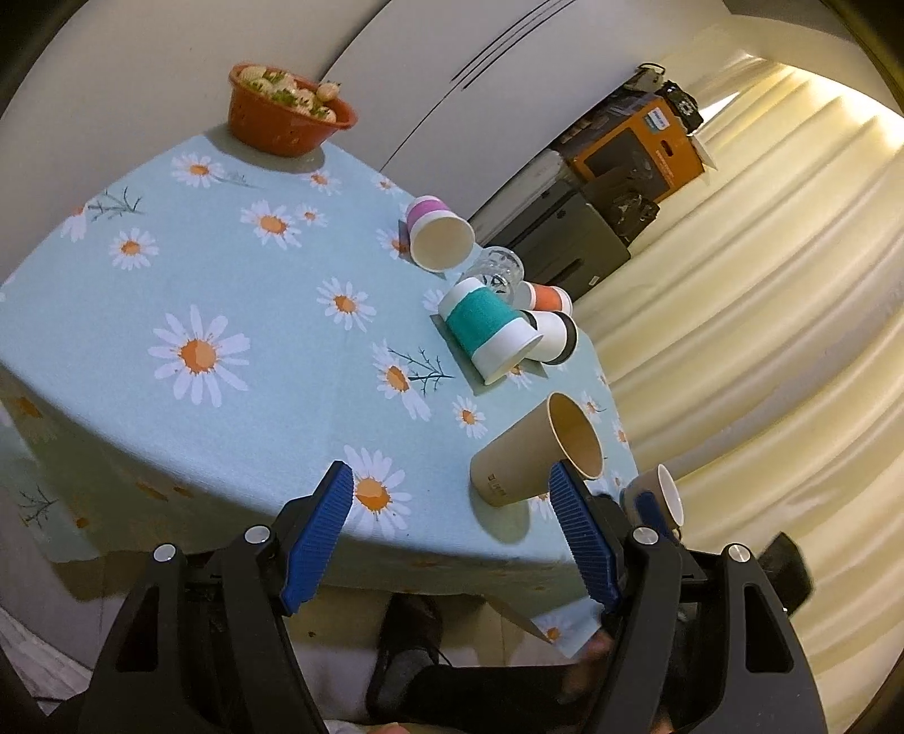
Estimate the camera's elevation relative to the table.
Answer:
roughly 180 mm
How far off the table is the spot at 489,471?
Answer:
roughly 20 mm
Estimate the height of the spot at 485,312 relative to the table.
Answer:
roughly 50 mm
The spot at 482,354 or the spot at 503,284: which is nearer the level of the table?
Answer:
the spot at 482,354
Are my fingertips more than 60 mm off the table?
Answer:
yes
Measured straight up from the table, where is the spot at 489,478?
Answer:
roughly 18 mm
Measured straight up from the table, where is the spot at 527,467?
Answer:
roughly 54 mm
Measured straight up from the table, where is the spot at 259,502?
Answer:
roughly 0 mm
